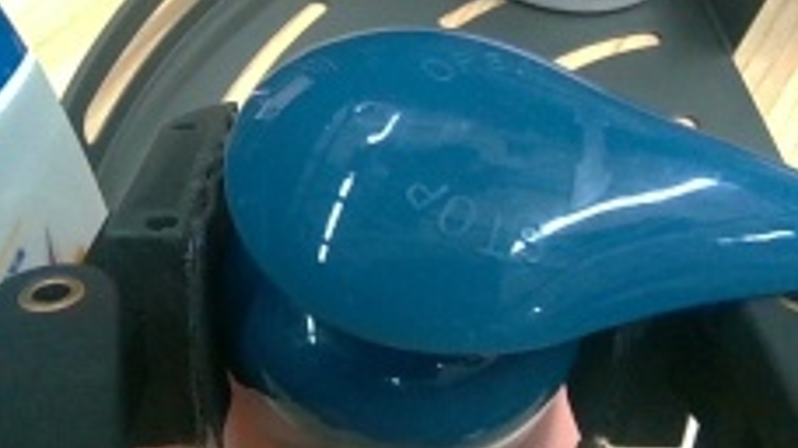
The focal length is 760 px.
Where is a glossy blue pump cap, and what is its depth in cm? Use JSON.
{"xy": [477, 211], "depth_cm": 7.1}
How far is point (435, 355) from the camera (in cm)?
7.8
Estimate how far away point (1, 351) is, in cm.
6.4
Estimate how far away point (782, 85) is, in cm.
26.7
